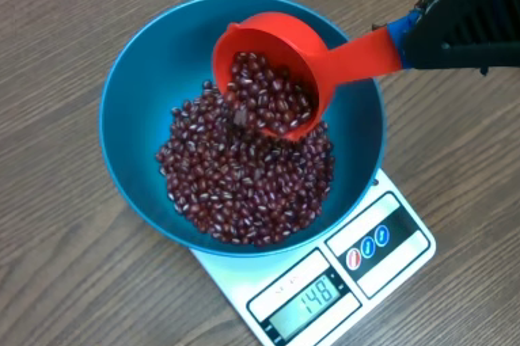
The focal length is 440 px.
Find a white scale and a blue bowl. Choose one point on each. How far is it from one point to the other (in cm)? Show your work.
White scale: at (306, 291), depth ≈ 32.2 cm
Blue bowl: at (160, 69), depth ≈ 29.1 cm
Gap across the image ≈ 17.9 cm
Depth gap = 32.2 - 29.1 = 3.1 cm
Distance = sqrt(gap across the image^2 + depth gap^2) = sqrt(17.9^2 + 3.1^2) = 18.2 cm
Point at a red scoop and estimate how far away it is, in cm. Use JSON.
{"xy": [272, 34], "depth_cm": 21.4}
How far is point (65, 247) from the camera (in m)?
0.328
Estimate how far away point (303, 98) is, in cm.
23.0
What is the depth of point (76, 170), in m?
0.342
